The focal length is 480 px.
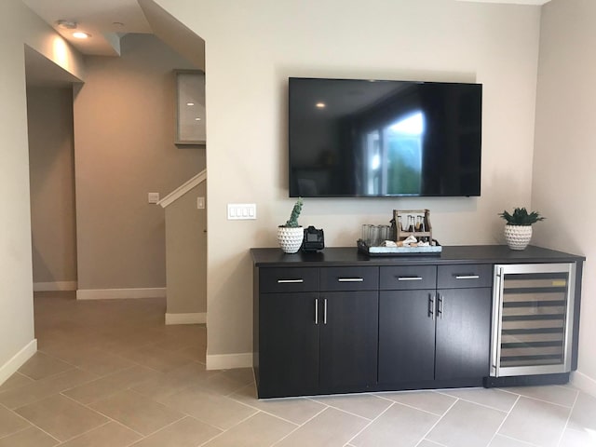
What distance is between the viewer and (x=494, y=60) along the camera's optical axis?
3590 millimetres

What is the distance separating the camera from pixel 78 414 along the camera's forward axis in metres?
2.78

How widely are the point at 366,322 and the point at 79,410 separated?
5.91 ft

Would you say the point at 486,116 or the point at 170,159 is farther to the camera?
the point at 170,159

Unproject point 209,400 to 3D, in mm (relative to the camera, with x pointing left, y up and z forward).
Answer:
(547, -1102, 2969)

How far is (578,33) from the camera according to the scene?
323 centimetres

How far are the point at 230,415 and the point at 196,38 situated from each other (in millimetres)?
2529

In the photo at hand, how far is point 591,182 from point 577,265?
556 mm

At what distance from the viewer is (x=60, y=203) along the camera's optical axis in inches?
225

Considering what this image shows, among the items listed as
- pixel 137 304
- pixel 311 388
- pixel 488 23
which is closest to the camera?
pixel 311 388

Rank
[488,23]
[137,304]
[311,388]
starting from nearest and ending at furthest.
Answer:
1. [311,388]
2. [488,23]
3. [137,304]

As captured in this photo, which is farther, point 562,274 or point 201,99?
point 201,99

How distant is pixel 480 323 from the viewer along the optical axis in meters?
3.13

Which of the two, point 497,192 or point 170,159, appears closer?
point 497,192

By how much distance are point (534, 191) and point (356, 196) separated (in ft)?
4.68

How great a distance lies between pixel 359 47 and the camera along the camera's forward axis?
3.44m

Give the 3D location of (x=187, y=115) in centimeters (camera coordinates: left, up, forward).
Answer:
(125, 121, 540)

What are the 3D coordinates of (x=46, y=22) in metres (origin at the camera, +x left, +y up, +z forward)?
(2.11, 1.68, 4.00)

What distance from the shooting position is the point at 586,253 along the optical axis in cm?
317

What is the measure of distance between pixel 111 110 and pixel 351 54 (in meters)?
3.13

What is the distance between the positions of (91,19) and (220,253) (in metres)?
2.28

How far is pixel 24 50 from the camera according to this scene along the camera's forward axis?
3705 mm

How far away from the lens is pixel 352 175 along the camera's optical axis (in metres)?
3.38
